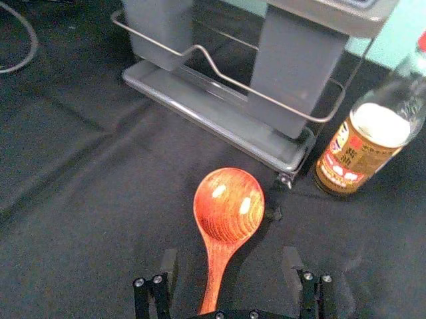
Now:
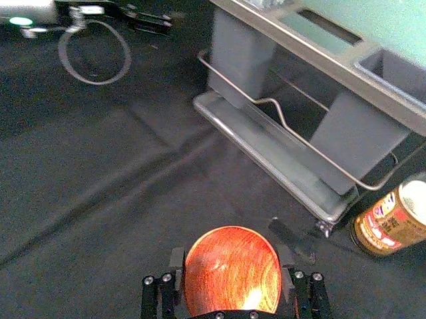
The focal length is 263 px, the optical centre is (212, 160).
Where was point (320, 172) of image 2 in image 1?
[269, 119]
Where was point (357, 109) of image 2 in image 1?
[288, 32]
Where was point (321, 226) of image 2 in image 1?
[283, 179]
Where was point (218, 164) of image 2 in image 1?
[161, 137]
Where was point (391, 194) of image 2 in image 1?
[343, 124]
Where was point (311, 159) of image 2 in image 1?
[256, 108]
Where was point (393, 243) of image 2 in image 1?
[356, 176]
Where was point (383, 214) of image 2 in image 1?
[339, 148]
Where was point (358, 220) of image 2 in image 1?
[318, 163]
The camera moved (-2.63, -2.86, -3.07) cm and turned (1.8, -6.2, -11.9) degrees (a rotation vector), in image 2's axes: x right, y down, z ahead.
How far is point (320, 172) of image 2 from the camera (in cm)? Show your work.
Same point in image 1: (269, 119)
Lens distortion: small
With the camera's turn undone = (269, 119) rotated by (-1.8, 6.2, 11.9) degrees = (306, 142)
Parallax in y = 142 − 172 = -30 px
Pixels from centre = 142 − 160 = -18 px
Depth = (focal length × move down − pixels from centre × move ahead) ÷ parallax = (263 × (-2.86) − (-18) × (-3.07)) ÷ (-30) = (-752.18 − 55.26) ÷ (-30) = -807.44 ÷ (-30) = 26.9 cm
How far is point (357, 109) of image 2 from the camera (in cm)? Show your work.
Same point in image 1: (288, 32)
Lens distortion: small
With the camera's turn undone = (288, 32) rotated by (-1.8, 6.2, 11.9) degrees = (344, 59)
Parallax in y = 59 − 109 = -50 px
Pixels from centre = 59 − 160 = -101 px
Depth = (focal length × move down − pixels from centre × move ahead) ÷ parallax = (263 × (-2.86) − (-101) × (-3.07)) ÷ (-50) = (-752.18 − 310.07) ÷ (-50) = -1062.25 ÷ (-50) = 21.2 cm
